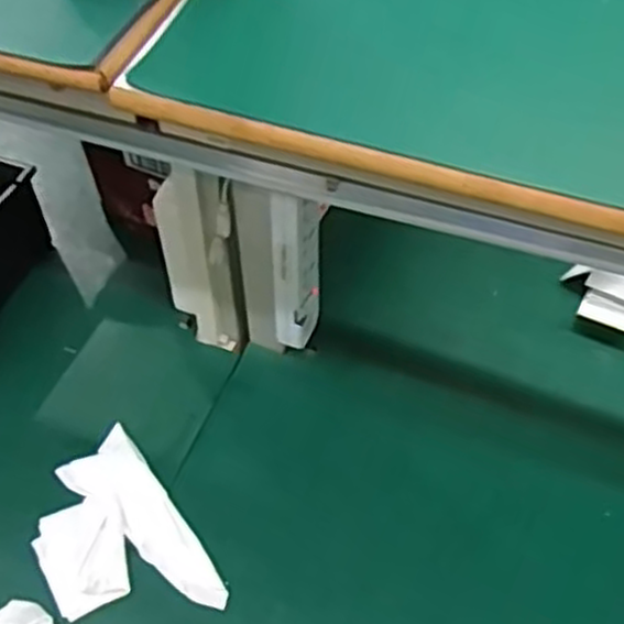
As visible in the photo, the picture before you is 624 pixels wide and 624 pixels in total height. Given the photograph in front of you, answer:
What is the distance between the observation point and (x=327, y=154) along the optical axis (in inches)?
19.51

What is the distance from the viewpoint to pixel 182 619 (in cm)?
75.5

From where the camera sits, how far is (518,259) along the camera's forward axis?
40.46 inches

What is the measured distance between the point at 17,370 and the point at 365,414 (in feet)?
1.363

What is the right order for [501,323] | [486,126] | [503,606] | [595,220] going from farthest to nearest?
[501,323] > [503,606] > [486,126] > [595,220]

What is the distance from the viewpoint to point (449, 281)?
1.011 m

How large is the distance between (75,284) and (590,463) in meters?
0.643

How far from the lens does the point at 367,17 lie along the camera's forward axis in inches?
22.40

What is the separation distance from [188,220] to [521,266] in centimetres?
43.1

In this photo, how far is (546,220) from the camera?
1.550ft

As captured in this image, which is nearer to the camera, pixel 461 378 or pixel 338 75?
pixel 338 75

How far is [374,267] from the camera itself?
0.996 m

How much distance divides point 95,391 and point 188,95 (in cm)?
49.8

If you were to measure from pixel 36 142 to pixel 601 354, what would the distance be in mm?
885

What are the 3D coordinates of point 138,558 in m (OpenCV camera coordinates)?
(-0.168, 0.239, 0.788)

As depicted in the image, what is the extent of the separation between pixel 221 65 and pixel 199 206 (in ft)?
0.841

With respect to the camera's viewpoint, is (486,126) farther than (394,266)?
No

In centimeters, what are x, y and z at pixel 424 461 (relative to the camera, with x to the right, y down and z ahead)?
(11.3, 15.1, 82.6)

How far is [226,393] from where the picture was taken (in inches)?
36.08

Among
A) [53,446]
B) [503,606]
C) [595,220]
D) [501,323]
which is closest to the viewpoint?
[595,220]

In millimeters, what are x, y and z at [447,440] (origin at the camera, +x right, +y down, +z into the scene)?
(140, 134, 849)

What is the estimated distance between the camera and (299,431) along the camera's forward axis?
85.7 centimetres
